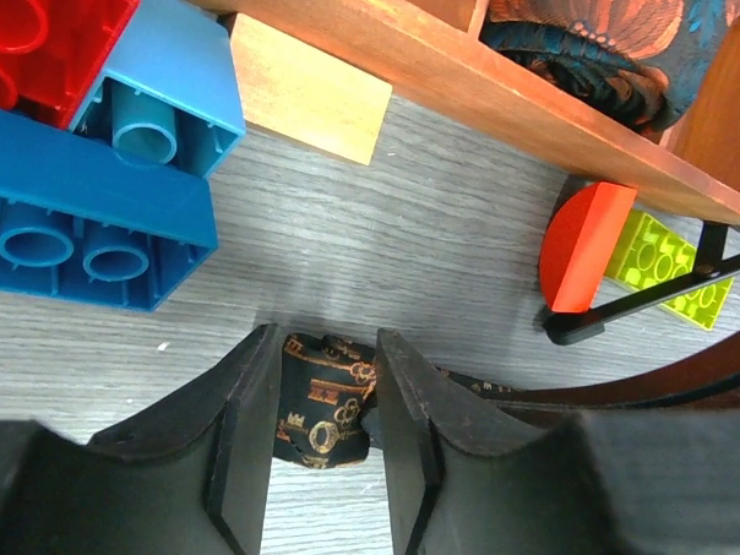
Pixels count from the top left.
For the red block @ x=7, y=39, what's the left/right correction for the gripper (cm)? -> Something like 5.1 centimeters to the left.
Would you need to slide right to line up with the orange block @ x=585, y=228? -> Yes
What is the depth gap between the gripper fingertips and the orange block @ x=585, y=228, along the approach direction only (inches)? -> Roughly 2.5 inches.
